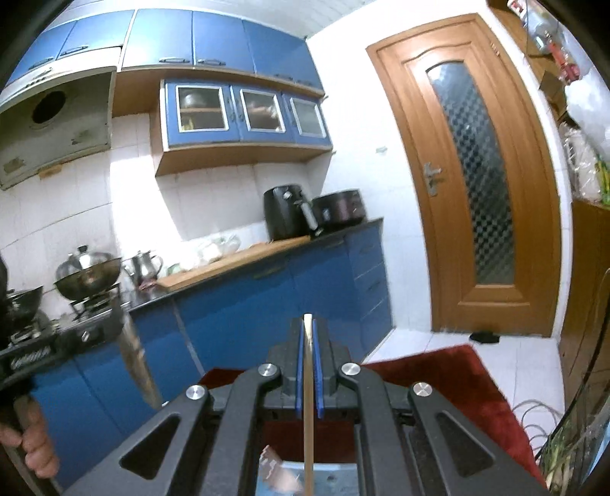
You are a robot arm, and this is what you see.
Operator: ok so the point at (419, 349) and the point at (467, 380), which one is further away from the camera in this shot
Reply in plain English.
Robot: The point at (419, 349) is further.
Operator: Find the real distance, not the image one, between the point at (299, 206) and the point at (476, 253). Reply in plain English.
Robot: It comes to 101.9 cm.
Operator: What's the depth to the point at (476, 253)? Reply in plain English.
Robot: Somewhere near 104.5 cm.
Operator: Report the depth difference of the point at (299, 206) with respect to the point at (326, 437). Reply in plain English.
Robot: 90.8 cm, approximately.
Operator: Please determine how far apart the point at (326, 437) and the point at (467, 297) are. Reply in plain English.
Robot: Close to 126.6 cm.
